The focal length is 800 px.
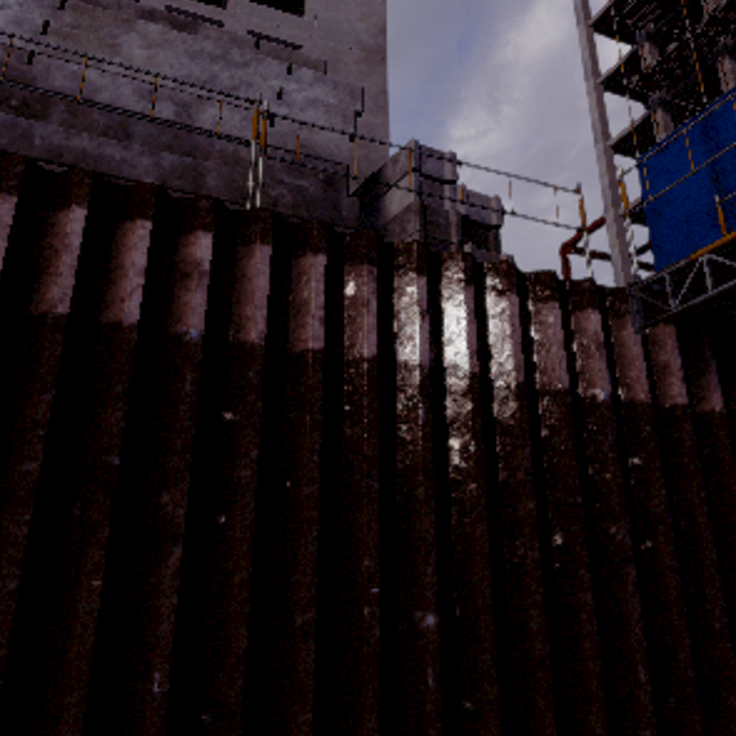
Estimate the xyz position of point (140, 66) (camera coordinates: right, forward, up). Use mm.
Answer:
(-2216, 7506, 2963)

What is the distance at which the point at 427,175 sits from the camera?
8389 mm

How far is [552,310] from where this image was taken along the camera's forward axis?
25.8 ft

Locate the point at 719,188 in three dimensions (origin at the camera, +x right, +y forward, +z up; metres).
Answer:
(13.45, 29.57, 6.92)

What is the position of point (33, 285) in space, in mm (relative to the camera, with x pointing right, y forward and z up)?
(-2493, 5979, 641)

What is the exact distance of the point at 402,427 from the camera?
690 cm

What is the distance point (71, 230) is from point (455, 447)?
3624 mm

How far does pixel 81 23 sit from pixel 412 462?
17.1ft

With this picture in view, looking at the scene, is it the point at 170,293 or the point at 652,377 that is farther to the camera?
the point at 652,377

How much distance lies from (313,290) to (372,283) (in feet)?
1.93

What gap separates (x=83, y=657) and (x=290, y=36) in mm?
37430

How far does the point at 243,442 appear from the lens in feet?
20.3

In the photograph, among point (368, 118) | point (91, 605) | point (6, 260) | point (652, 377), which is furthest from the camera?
point (368, 118)

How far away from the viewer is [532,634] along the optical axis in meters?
6.76

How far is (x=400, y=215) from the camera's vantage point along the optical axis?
8.36 metres

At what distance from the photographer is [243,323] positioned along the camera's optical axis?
652 cm

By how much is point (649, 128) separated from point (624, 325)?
110 feet

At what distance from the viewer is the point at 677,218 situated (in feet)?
103

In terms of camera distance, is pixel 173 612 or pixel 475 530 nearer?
pixel 173 612

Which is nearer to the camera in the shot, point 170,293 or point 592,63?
point 170,293

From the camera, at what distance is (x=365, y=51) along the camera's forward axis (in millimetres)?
39682

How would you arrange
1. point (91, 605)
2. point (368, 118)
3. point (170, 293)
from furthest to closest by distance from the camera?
1. point (368, 118)
2. point (170, 293)
3. point (91, 605)

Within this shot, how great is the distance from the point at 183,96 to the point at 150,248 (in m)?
2.16
